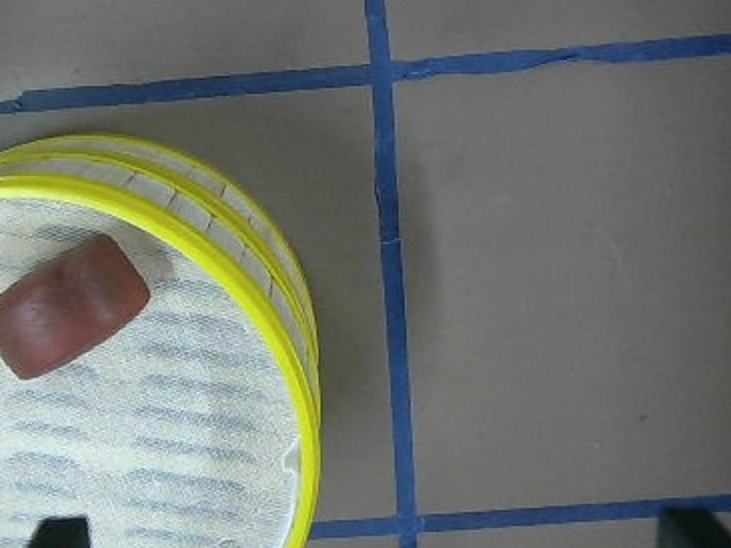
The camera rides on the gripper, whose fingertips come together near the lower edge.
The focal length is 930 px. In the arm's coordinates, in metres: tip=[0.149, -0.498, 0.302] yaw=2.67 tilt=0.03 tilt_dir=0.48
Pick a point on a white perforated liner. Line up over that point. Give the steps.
White perforated liner: pixel (163, 437)
Going straight down, the gripper lands at: (333, 231)
Gap right in the image ≈ -0.075 m
Gap up in the image ≈ -0.073 m
Image right, in the arm's axes = (cos(yaw), sin(yaw)) = (cos(2.67), sin(2.67)) = (-0.891, 0.454)
Image up, in the arm's axes = (-sin(yaw), cos(yaw)) = (-0.454, -0.891)
Move = gap right × image right + gap up × image up = -0.075 × (-0.891, 0.454) + (-0.073) × (-0.454, -0.891) = (0.100, 0.031) m
Target = tip + move = (0.149, -0.498) + (0.100, 0.031) = (0.249, -0.467) m
Distance to move = √(0.100² + 0.031²) = 0.105 m
Lined up to begin with (within 0.02 m)? 0.105 ≥ 0.02, so no
